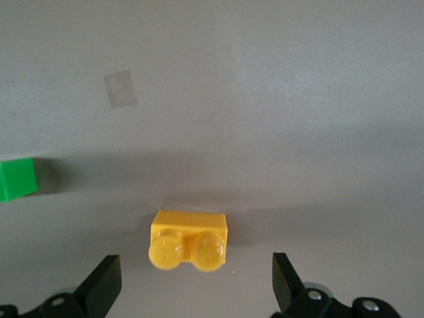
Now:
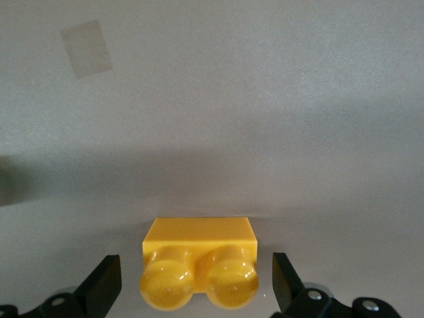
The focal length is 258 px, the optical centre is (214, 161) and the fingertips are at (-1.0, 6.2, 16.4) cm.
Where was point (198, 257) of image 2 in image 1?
[187, 237]
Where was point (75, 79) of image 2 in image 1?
[110, 109]
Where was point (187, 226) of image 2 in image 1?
[181, 217]
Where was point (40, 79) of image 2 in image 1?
[85, 107]
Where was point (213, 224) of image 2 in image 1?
[199, 217]
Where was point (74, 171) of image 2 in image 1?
[103, 172]
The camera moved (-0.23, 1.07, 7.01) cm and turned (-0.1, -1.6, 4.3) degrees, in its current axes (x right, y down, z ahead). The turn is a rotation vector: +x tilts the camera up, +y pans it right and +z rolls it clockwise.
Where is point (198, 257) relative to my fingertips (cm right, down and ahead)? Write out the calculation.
Match in image 1: (187, 237)
Lens distortion: small
With the camera's turn undone = (187, 237) rotated by (0.1, 1.6, -4.3) degrees = (200, 238)
Parallax in y = 238 - 257 = -19 px
Pixels from centre = 238 - 161 = 77 px
Depth = (focal length * move down - pixels from centre * move ahead) / parallax = (258 * 1.07 - 77 * 7.01) / (-19) = (276.06 - 539.77) / (-19) = -263.71 / (-19) = 13.9 cm
Right of the camera = (x - centre x) * depth / focal length = (198 - 214) * 13.9 / 258 = -0.9 cm
Down from the camera = (y - centre y) * depth / focal length = (257 - 161) * 13.9 / 258 = 5.2 cm
Offset = (right, down, depth) - fingertips = (-0.9, 5.2, 13.9) - (-1.0, 6.2, 16.4) = (0.1, -1.0, -2.5) cm
Between the fingers? maybe
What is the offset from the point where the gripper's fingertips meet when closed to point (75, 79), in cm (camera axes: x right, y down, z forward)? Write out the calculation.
Match in image 1: (110, 109)
Lens distortion: small
With the camera's turn undone = (110, 109) rotated by (0.1, 1.6, -4.3) degrees = (115, 117)
Parallax in x = 115 - 75 = 40 px
Pixels from centre = 115 - 214 = -99 px
Depth = (focal length * move right - pixels from centre * move ahead) / parallax = (258 * (-0.23) - (-99) * 7.01) / 40 = (-59.34 - (-693.99)) / 40 = 634.65 / 40 = 15.9 cm
Right of the camera = (x - centre x) * depth / focal length = (75 - 214) * 15.9 / 258 = -8.6 cm
Down from the camera = (y - centre y) * depth / focal length = (79 - 161) * 15.9 / 258 = -5.1 cm
Offset = (right, down, depth) - fingertips = (-8.6, -5.1, 15.9) - (-1.0, 6.2, 16.4) = (-7.6, -11.3, -0.5) cm
Between the fingers? no
